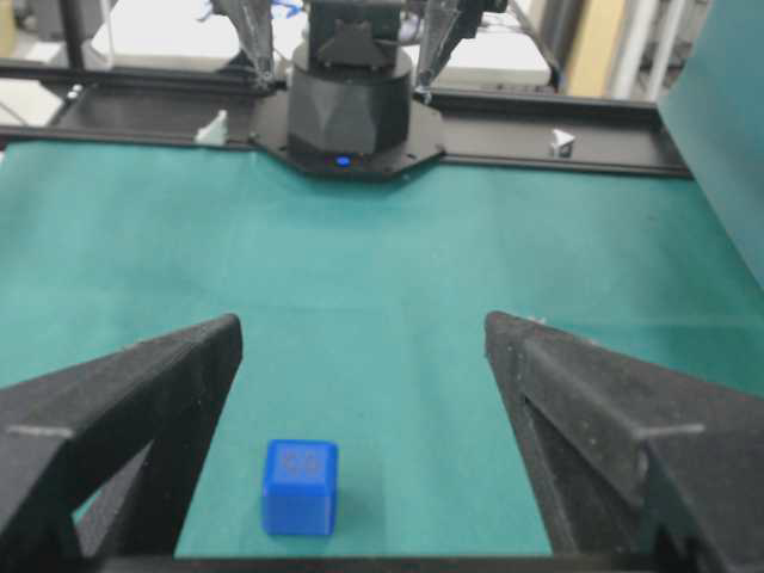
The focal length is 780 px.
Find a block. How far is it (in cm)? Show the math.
Position in the image: (299, 486)
Edge pixels: (297, 535), (301, 439)
Apparent span = sqrt((301 - 297)^2 + (535 - 439)^2) = 96 px
Actual span: about 5.4 cm
Distance from the camera = focal length * actual span / apparent span = 780 * 5.4 / 96 = 43.9 cm
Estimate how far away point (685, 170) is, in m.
0.802
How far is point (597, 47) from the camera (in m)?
1.904
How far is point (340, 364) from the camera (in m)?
0.543
